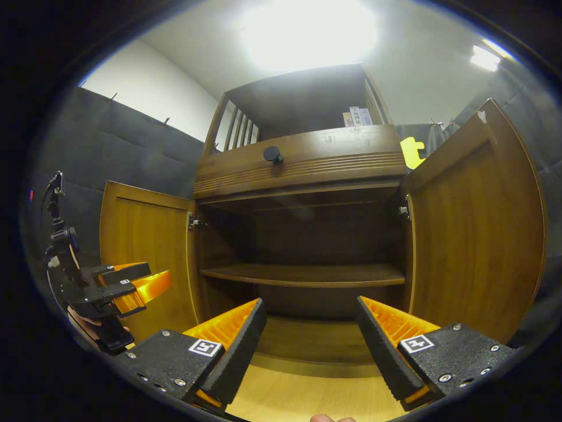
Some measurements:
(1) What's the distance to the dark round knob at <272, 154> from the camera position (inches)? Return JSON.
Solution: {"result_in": 13.7}
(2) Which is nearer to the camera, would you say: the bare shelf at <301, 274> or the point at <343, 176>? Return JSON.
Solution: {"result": "point at <343, 176>"}
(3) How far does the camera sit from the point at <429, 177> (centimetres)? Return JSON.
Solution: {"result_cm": 16.8}
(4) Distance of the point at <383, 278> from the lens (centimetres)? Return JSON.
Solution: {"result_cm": 28.0}
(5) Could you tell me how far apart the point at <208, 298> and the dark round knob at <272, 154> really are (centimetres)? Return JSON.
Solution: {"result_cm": 42.9}
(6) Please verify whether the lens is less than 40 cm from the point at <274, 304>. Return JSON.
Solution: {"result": false}
